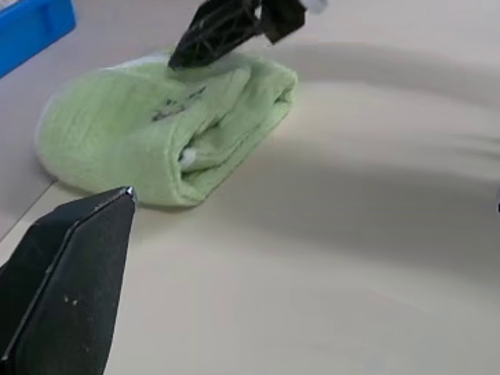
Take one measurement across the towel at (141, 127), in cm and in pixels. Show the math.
Actual size ≈ 16.1 cm
Edge pixels: (40, 122), (269, 134)
Apparent size = √((269 − 40)² + (134 − 122)²) = 229 px
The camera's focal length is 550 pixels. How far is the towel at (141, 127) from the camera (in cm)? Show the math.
Distance = focal length × actual size ÷ apparent size = 550 × 16.1 ÷ 229 = 38.7 cm
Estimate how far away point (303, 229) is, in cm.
31.9
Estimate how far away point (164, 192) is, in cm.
33.2
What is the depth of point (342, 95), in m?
0.434
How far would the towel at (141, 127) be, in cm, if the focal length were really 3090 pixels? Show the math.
Distance = focal length × actual size ÷ apparent size = 3090 × 16.1 ÷ 229 = 217.2 cm
